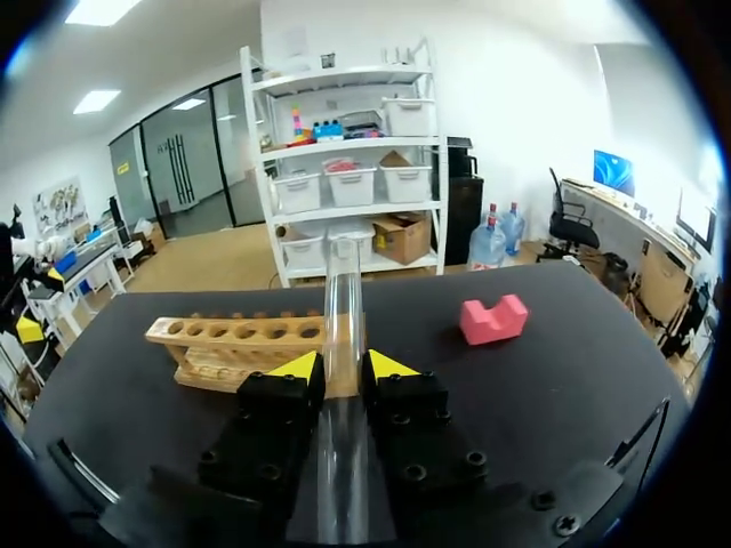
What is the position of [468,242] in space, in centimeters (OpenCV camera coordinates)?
(93.6, -17.9, 174.1)

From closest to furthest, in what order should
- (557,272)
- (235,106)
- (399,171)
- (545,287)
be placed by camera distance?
(545,287)
(557,272)
(399,171)
(235,106)

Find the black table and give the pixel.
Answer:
[571,387]

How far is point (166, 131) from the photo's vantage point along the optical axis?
99.92 inches

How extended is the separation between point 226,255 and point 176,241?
1651 mm

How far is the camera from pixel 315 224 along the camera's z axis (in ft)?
5.959

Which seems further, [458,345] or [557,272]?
[557,272]

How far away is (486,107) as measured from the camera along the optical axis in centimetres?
149.3

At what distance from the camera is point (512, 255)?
6.051 ft

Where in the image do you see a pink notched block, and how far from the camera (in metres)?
[493, 319], 0.260 metres

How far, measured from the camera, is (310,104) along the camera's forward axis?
5.089 feet

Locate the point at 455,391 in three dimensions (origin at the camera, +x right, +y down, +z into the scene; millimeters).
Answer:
(109, 131, 209)

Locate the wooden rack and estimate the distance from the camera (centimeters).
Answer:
(223,343), 18.6 centimeters

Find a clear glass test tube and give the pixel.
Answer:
(342,307)

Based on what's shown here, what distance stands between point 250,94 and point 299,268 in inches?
48.91

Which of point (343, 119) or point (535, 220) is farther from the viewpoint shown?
point (535, 220)

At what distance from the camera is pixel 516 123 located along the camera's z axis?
151.5cm

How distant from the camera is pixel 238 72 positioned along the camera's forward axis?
2.223 metres

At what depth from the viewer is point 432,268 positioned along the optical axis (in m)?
1.826

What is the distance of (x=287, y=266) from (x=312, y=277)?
20.6 cm

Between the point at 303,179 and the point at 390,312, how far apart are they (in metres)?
1.233
